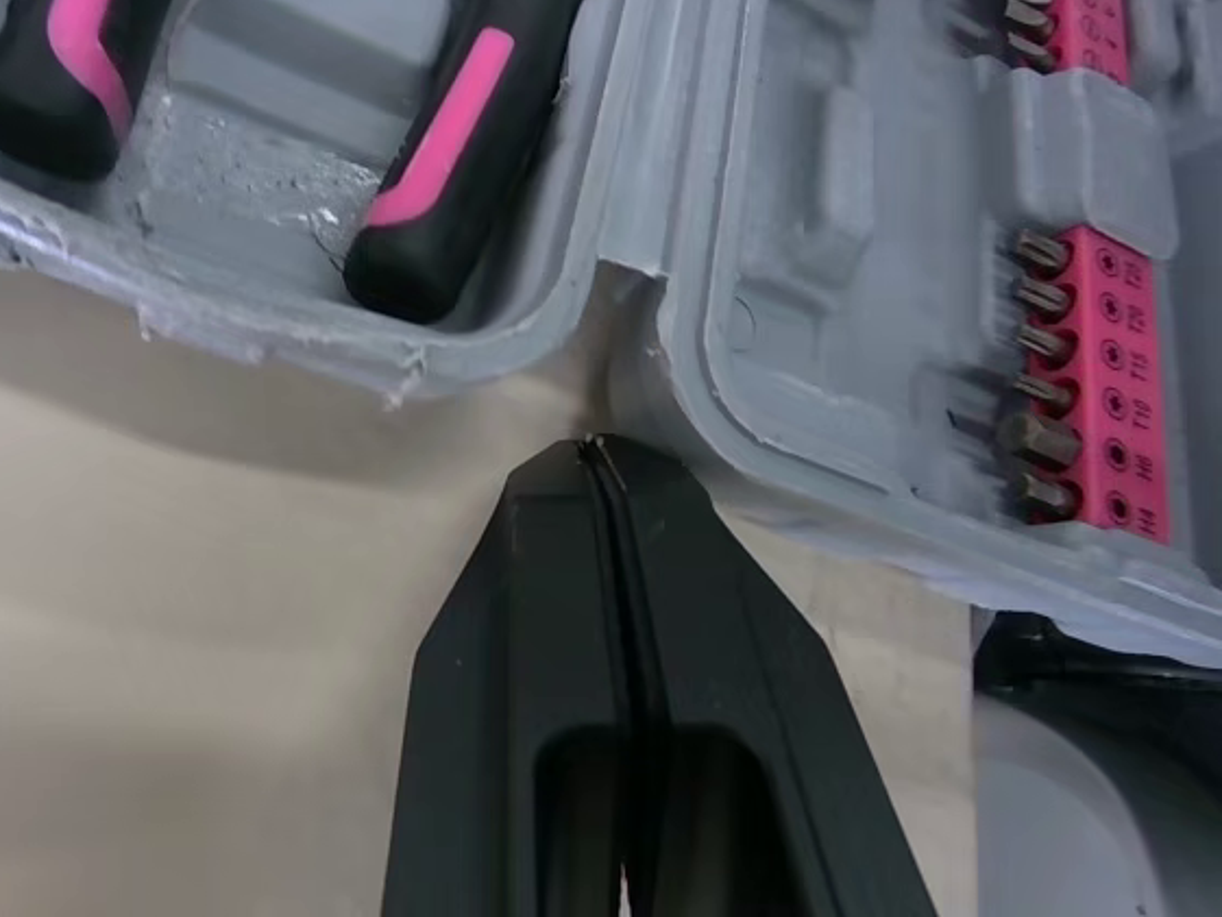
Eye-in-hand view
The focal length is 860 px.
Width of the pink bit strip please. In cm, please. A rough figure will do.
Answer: 2 centimeters
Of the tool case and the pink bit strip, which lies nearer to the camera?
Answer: The tool case
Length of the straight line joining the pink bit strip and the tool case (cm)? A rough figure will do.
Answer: 7 centimeters
